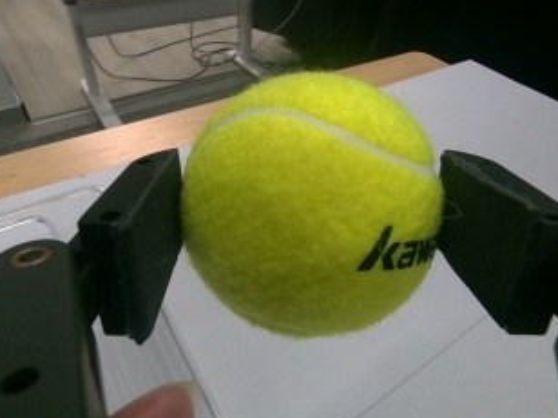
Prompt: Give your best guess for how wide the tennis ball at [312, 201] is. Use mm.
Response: Somewhere near 54 mm.

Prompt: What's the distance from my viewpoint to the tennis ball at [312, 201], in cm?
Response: I'd say 6.6 cm.

